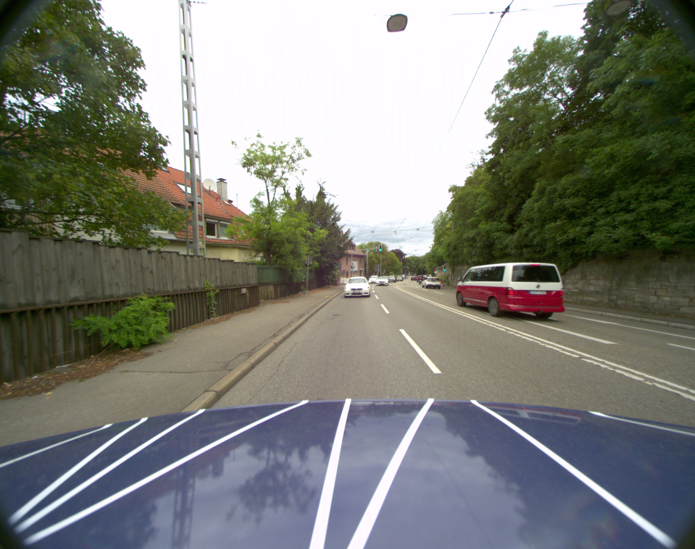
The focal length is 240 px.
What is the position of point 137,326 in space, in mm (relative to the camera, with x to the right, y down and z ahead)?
(-3812, 885, 4400)

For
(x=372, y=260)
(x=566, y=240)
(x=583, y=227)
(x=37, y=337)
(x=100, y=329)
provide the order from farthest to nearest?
(x=372, y=260) → (x=566, y=240) → (x=583, y=227) → (x=100, y=329) → (x=37, y=337)

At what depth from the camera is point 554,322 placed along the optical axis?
669 cm

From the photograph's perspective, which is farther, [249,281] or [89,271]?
[249,281]

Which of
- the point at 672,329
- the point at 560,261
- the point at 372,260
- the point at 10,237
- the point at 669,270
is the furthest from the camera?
the point at 372,260

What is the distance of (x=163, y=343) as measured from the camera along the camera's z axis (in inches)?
198

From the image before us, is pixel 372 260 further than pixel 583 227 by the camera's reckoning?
Yes

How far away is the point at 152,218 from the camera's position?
6688mm

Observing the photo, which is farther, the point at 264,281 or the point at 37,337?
the point at 264,281

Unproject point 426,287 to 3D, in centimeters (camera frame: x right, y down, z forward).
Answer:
(976, 129, 3060)

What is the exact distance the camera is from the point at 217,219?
1710 centimetres

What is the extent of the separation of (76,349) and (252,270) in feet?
22.7

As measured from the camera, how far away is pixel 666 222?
8420mm

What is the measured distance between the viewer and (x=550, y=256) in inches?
543

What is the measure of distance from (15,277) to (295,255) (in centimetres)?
1131

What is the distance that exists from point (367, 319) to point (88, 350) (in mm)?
7697

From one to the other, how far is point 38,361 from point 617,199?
1718 cm

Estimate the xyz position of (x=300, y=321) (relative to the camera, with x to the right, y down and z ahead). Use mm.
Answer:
(-1670, 1523, 8388)

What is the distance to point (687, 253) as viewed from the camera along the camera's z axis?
8108 mm

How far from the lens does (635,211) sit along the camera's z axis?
9167 mm

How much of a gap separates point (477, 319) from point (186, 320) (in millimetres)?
9891

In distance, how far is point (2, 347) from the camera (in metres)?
3.10

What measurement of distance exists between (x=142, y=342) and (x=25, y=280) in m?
1.79
